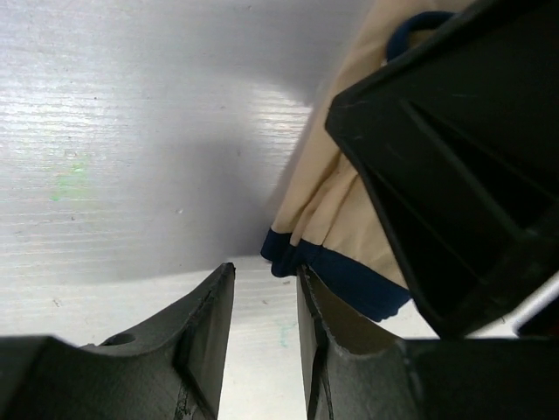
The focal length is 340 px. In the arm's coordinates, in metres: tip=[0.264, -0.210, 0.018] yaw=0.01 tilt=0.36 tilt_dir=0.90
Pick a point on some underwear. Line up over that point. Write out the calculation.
Underwear: pixel (332, 201)
Where the gripper would land: (262, 257)
Gap right in the image: about 0.028 m
Gap up in the image: about 0.030 m
Image right, in the arm's axes = (cos(yaw), sin(yaw)) = (cos(0.01), sin(0.01)) = (1.000, 0.010)
Image up, in the arm's axes = (-sin(yaw), cos(yaw)) = (-0.010, 1.000)
Move = gap right * image right + gap up * image up = 0.028 * (1.000, 0.010) + 0.030 * (-0.010, 1.000) = (0.028, 0.030) m
New position = tip + move = (0.264, -0.210) + (0.028, 0.030) = (0.292, -0.180) m
Length of the move = sqrt(0.028^2 + 0.030^2) = 0.041 m
Lined up before moving (within 0.02 m)? 0.041 >= 0.02, so no
